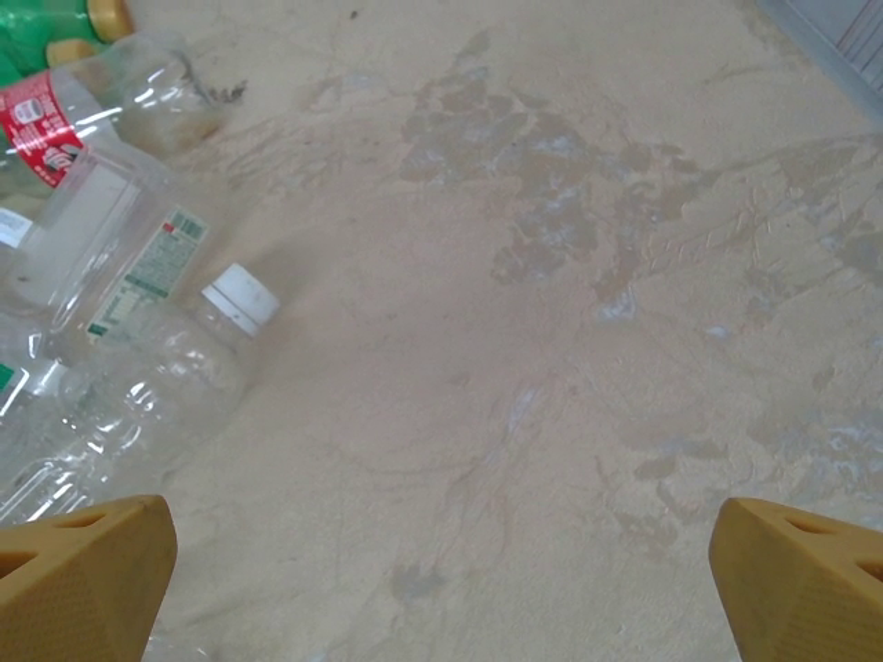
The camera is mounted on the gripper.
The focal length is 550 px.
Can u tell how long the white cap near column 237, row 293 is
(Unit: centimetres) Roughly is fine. About 3 cm
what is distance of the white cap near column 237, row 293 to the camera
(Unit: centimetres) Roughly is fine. About 24 cm
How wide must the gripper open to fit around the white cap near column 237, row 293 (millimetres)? About 20 mm
